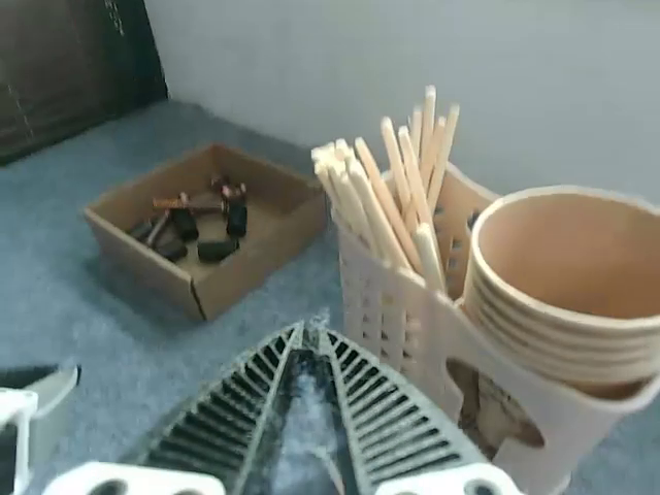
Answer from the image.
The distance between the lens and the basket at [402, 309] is 20.7 cm.
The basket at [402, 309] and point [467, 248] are 6.6 cm apart.
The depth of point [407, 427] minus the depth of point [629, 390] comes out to -5.9 cm.
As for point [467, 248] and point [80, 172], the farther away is point [80, 172].
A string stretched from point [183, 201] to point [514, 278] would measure 34.6 cm.
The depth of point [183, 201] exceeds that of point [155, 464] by 37.6 cm.
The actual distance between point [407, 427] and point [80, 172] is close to 56.2 cm.
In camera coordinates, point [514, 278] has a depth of 20.3 cm.
